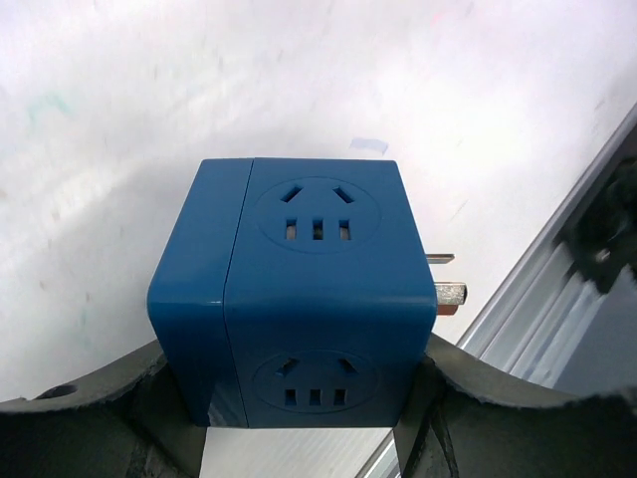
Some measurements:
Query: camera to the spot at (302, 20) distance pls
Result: 203 millimeters.
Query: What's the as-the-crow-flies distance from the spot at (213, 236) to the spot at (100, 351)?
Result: 102 millimeters.
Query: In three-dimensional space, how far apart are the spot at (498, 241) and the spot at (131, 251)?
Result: 232 millimeters.
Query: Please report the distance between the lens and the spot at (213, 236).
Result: 90 millimeters.
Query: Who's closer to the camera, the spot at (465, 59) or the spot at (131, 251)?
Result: The spot at (131, 251).
